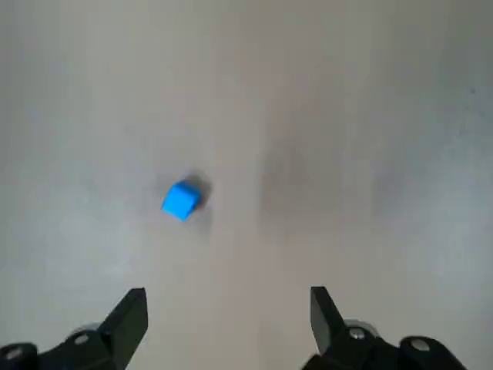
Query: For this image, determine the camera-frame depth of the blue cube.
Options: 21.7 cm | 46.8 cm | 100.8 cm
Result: 21.7 cm
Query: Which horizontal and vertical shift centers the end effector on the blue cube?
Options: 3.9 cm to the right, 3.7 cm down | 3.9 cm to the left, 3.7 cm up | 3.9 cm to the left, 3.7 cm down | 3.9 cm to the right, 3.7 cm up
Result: 3.9 cm to the left, 3.7 cm up
